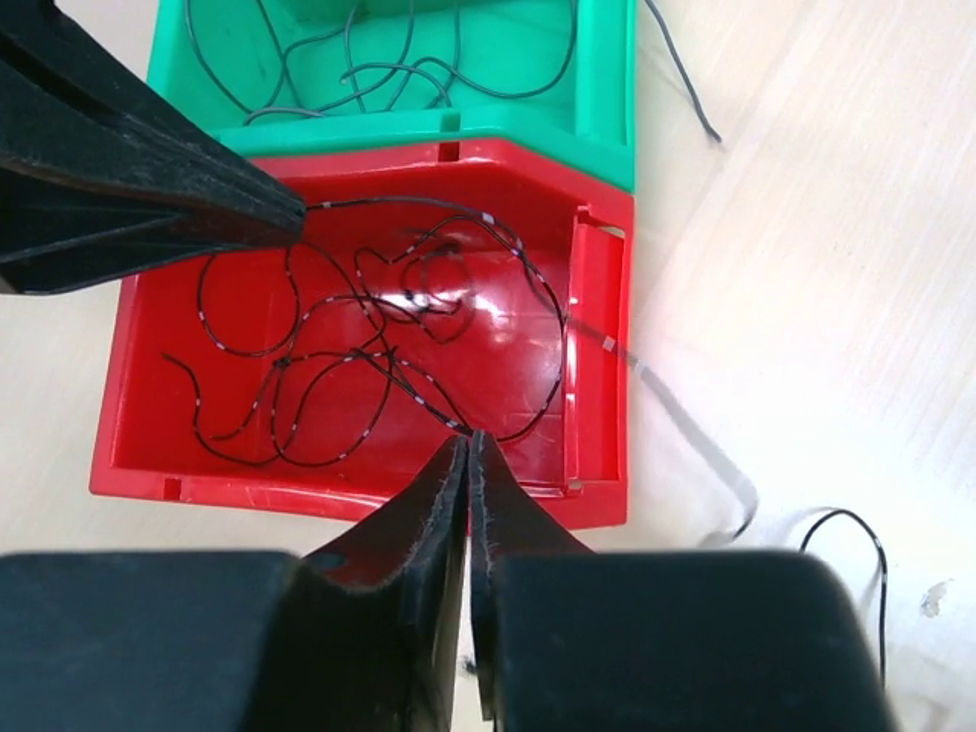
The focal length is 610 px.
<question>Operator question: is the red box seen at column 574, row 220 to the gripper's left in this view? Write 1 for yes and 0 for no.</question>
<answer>0</answer>
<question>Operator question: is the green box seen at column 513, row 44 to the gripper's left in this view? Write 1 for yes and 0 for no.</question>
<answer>0</answer>
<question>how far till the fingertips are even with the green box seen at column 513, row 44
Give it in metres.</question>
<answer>0.211</answer>
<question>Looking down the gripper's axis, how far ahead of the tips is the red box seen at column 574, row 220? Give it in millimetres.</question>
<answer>103</answer>
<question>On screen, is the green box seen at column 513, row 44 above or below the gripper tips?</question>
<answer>above</answer>
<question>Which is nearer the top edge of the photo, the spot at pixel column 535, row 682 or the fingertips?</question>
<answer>the fingertips</answer>
